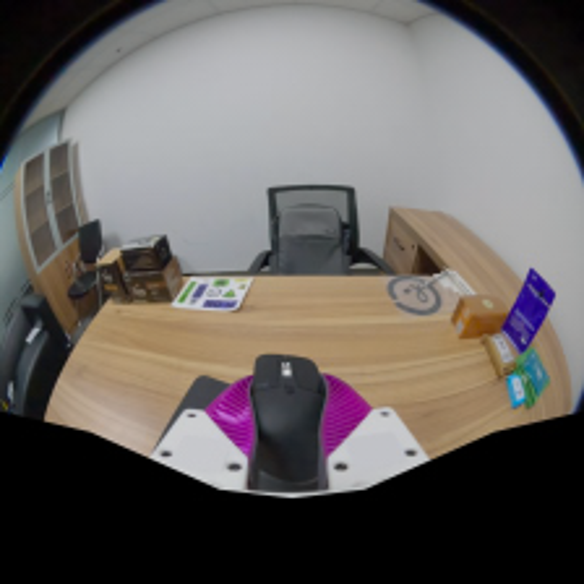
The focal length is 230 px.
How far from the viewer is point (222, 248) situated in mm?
1808

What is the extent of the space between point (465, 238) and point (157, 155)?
84.56 inches

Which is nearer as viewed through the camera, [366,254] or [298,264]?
[298,264]

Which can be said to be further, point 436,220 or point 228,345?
point 436,220

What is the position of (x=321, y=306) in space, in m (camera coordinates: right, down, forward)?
(0.070, 0.036, 0.539)

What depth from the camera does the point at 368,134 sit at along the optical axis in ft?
4.005

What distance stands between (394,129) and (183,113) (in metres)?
1.528

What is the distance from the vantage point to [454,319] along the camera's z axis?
0.445m

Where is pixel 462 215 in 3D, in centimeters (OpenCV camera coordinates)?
(105.4, -47.0, 105.2)

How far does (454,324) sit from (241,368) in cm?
49.5

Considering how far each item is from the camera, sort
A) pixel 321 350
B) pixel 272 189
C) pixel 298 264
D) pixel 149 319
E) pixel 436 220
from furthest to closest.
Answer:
pixel 436 220 > pixel 272 189 > pixel 298 264 > pixel 149 319 > pixel 321 350

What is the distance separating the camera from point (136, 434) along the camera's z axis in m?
0.265

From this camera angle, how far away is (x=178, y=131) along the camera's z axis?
121.6cm

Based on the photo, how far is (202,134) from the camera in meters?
1.251

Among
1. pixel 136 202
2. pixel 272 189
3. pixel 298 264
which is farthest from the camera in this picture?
pixel 136 202

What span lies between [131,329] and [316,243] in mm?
770

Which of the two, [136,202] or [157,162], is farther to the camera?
[136,202]

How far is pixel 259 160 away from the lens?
4.558ft

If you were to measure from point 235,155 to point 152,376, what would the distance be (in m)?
1.506

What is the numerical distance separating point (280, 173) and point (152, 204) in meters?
1.112

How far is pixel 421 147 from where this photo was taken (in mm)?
1206

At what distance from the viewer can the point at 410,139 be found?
3.902 ft

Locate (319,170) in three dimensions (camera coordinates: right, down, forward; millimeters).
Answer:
(187, -833, 1419)
